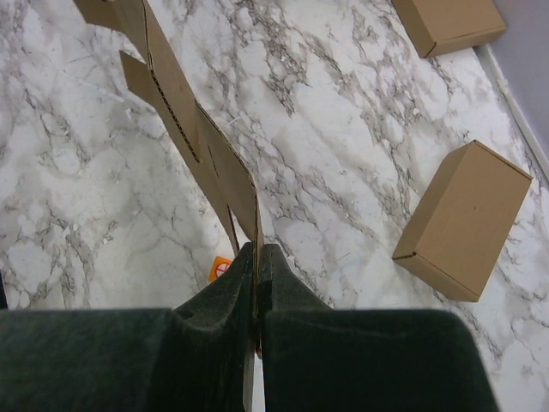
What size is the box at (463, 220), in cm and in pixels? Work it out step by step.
Physical size ≈ 18.8 cm
Edges: (431, 285), (496, 154)
Apparent size = √((496 - 431)² + (285 - 154)²) = 146 px
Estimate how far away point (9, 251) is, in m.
0.371
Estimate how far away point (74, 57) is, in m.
0.435
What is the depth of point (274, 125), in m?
0.450
